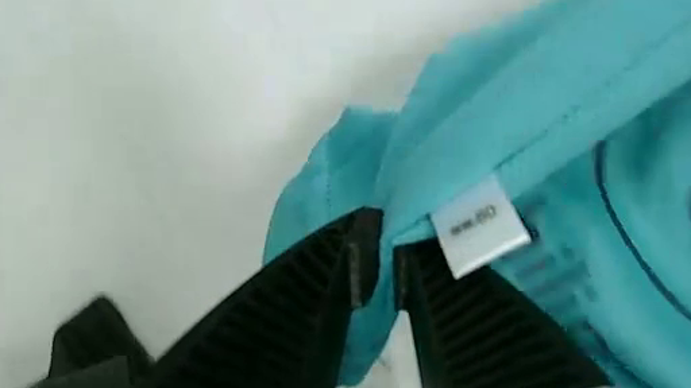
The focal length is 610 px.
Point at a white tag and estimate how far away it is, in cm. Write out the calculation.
Pixel: (478, 228)
Endpoints: (440, 245), (513, 207)
Span in the image = √((513 − 440)² + (245 − 207)²) = 82 px
Physical span ≈ 1.5 cm
Distance = focal length × physical span ÷ span in the image = 610 × 1.5 ÷ 82 = 11.2 cm
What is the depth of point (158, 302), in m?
0.236
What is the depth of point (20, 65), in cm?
24.9
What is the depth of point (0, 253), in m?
0.261
